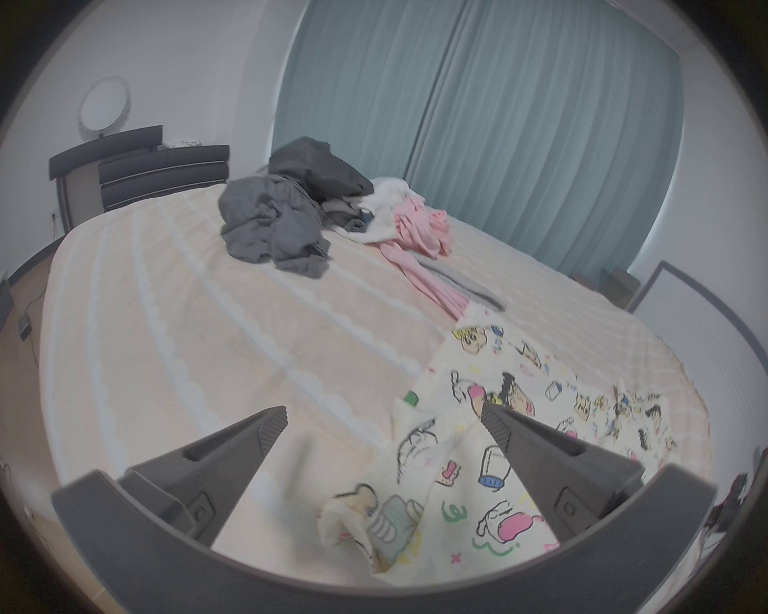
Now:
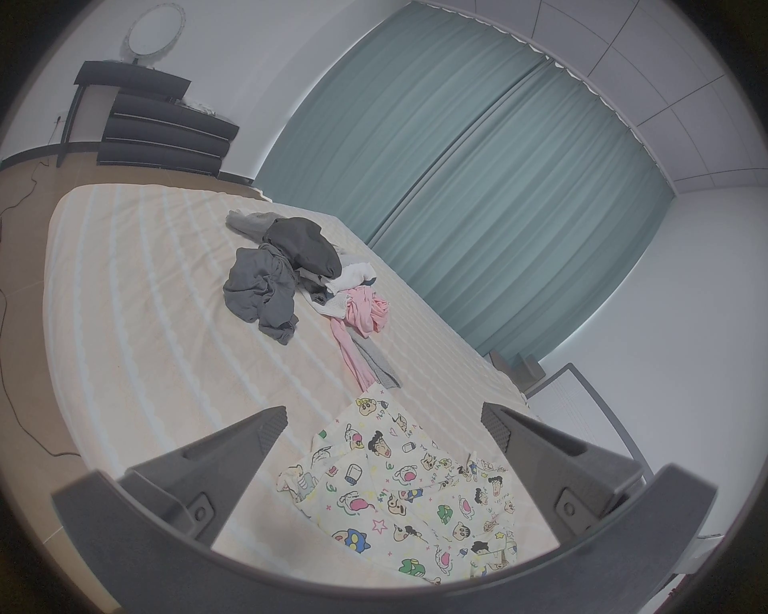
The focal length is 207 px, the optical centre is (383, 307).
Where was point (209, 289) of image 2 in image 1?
[206, 244]
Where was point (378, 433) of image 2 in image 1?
[507, 376]
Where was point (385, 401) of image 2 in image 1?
[496, 325]
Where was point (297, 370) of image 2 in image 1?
[343, 305]
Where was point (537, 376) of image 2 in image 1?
[631, 287]
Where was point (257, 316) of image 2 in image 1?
[269, 251]
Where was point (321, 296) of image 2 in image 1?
[357, 222]
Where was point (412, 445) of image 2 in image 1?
[557, 386]
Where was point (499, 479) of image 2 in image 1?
[657, 409]
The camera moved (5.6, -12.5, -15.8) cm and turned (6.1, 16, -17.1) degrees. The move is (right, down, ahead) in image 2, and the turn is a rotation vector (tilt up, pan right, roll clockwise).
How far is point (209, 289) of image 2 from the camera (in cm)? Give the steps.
Match in image 1: (206, 244)
Lens distortion: too large to triangulate
Depth ≈ 34.4 cm
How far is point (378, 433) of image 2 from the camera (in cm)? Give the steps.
Match in image 1: (507, 376)
Lens distortion: too large to triangulate
Depth ≈ 37.1 cm
